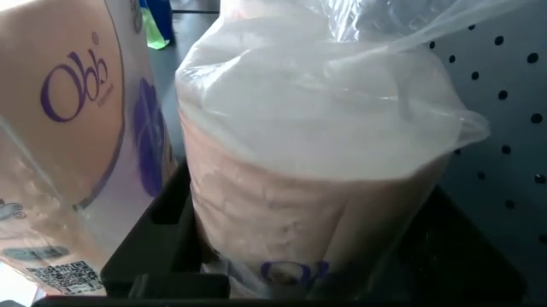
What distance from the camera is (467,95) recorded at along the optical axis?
20.1 cm

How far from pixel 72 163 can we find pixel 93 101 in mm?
27

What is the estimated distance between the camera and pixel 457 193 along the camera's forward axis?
207 millimetres

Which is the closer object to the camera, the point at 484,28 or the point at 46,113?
the point at 46,113

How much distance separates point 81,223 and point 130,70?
3.08 inches

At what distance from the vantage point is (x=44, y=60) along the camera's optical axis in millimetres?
95

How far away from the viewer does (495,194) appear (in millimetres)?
182

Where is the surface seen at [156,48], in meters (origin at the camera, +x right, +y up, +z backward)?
(-0.185, 0.173, -0.456)

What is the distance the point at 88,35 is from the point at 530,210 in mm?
244

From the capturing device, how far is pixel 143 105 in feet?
0.54

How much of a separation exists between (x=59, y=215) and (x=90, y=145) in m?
0.03

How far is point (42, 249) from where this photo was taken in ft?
0.42

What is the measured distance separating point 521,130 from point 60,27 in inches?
9.32

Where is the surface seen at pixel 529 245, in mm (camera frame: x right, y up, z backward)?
(151, -53, -164)

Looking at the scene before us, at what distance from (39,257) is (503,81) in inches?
10.83

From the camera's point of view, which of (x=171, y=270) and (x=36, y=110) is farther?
(x=36, y=110)

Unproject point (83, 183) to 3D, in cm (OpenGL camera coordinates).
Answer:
(-8.0, -1.3, -12.0)

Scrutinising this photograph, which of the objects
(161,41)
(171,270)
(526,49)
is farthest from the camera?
(161,41)

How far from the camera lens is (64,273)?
142mm

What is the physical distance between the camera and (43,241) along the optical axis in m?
0.12

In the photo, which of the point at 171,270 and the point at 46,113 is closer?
the point at 171,270

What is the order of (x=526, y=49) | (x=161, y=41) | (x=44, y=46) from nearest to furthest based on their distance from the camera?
(x=44, y=46) < (x=526, y=49) < (x=161, y=41)

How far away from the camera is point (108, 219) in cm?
13.9
